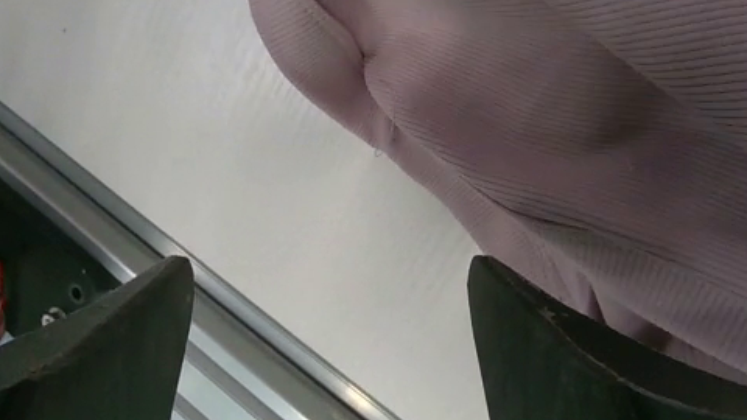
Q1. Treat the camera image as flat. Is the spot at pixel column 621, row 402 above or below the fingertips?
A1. Below

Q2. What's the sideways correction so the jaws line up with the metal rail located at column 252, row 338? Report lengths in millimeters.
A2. Left 38 millimeters

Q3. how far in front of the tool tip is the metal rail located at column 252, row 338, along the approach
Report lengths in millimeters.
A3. 44 millimeters

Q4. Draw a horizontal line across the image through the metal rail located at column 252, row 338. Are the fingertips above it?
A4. Yes

